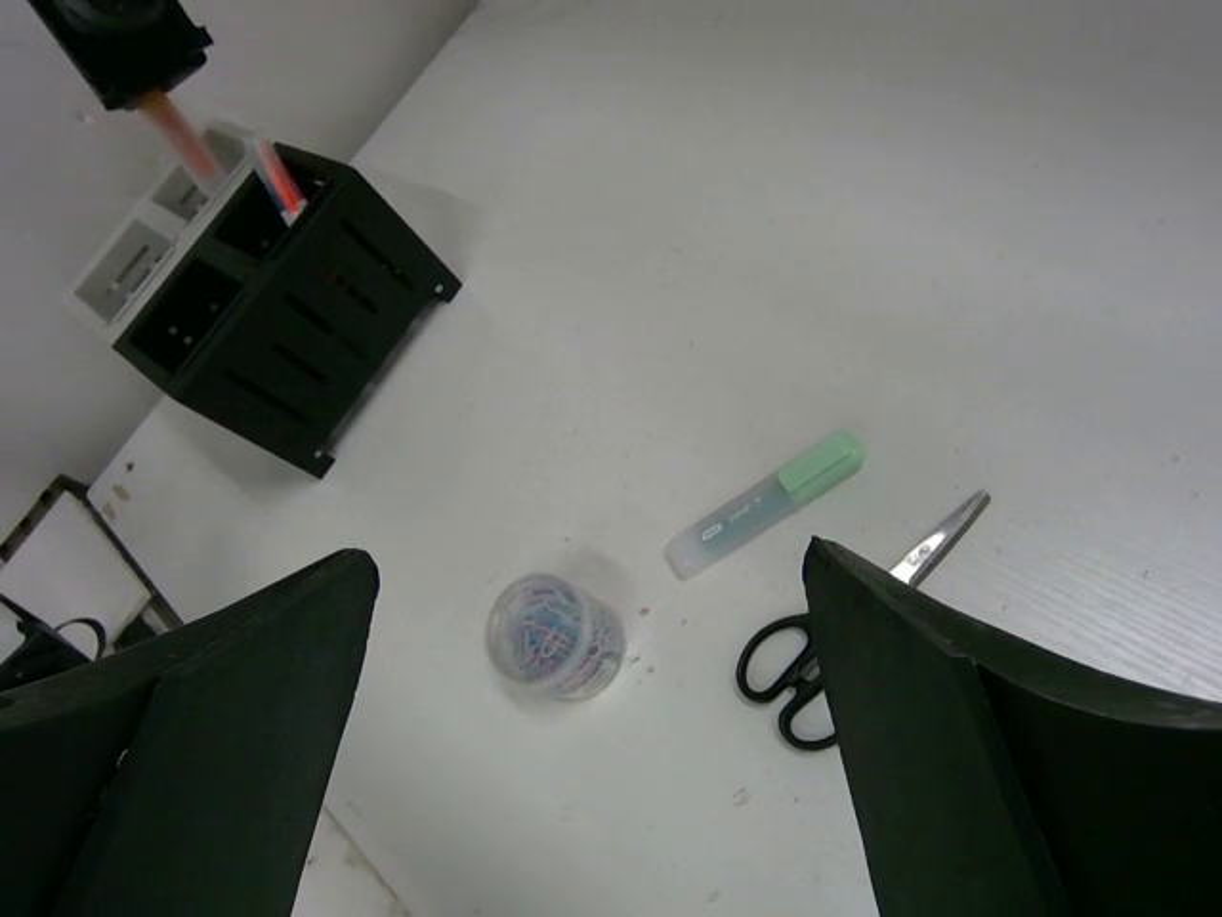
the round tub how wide I'd say 7.6 centimeters.
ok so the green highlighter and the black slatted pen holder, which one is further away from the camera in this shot I'd go with the black slatted pen holder.
